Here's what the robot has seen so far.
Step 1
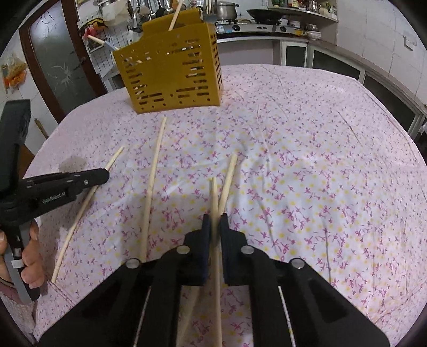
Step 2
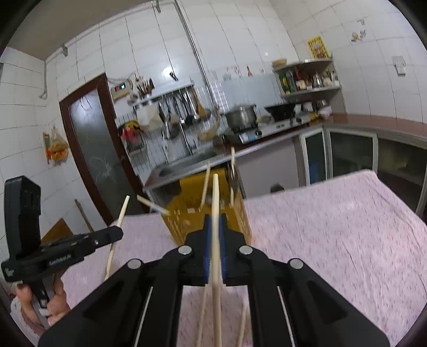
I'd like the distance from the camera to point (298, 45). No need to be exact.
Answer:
1.39 metres
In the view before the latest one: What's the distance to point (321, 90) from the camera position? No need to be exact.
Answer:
0.24 metres
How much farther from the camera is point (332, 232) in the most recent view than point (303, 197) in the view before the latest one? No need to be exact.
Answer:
0.12 metres
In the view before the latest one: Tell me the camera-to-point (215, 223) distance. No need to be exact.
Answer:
0.12 metres
